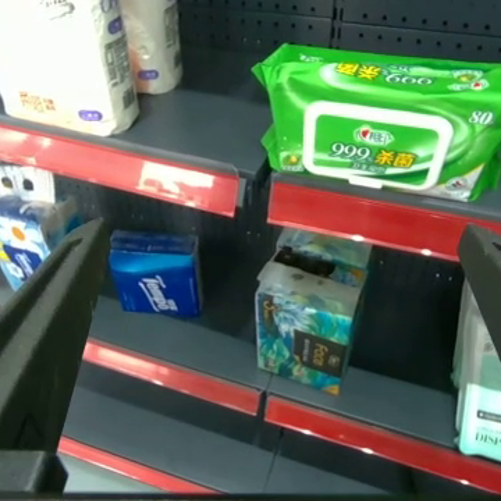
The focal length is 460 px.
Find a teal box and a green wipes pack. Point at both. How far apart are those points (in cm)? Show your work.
Teal box: at (306, 305), depth: about 58.6 cm
Green wipes pack: at (394, 123), depth: about 35.4 cm
Gap in the image plane: about 17.1 cm
Depth gap = 58.6 - 35.4 = 23.2 cm
Straight-line distance = sqrt(gap in the image plane^2 + depth gap^2) = sqrt(17.1^2 + 23.2^2) = 28.8 cm
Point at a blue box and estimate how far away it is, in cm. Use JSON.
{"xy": [152, 259], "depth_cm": 72.9}
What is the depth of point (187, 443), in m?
1.031
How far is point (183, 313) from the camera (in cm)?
80.7
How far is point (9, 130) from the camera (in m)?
0.504
